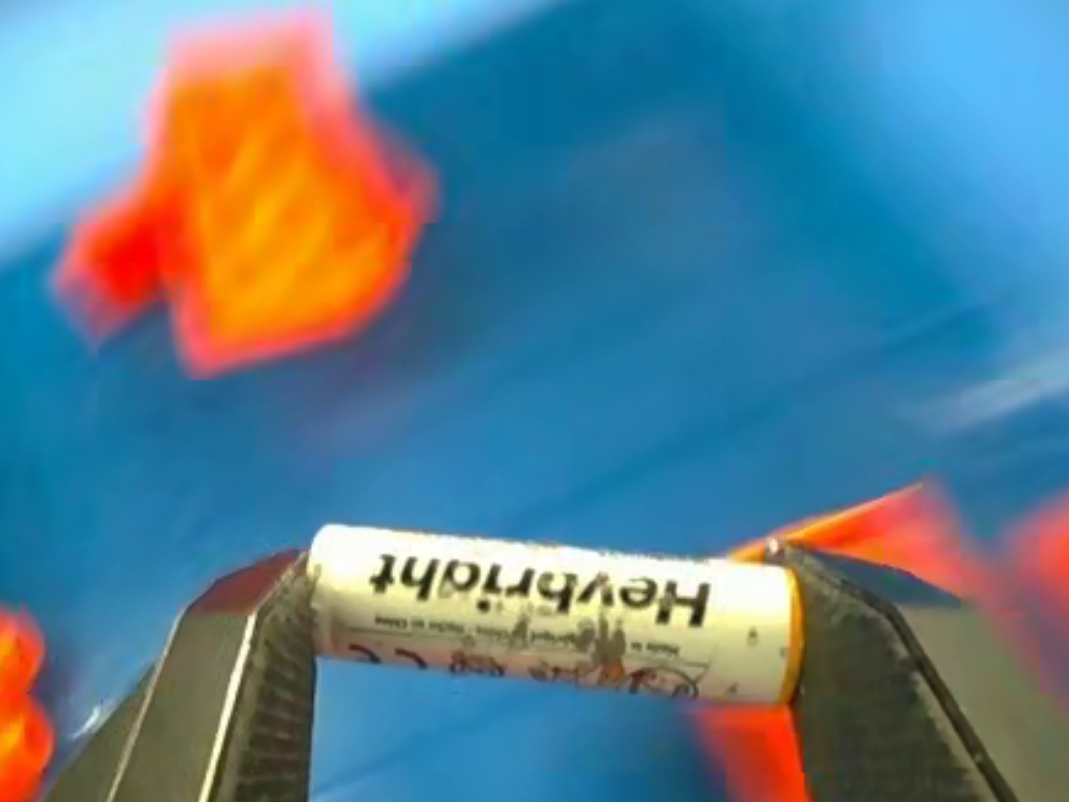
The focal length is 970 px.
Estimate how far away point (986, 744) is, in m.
0.064
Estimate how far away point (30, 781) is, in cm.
14.7
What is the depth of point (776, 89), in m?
0.173
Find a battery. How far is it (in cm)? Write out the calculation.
Pixel: (653, 626)
Opposite edges: (316, 594), (799, 638)
Size in the image = √((799 - 316)² + (638 - 594)²) = 485 px
Actual size ≈ 4.7 cm
Distance = focal length · actual size / size in the image = 970 · 4.7 / 485 = 9.4 cm
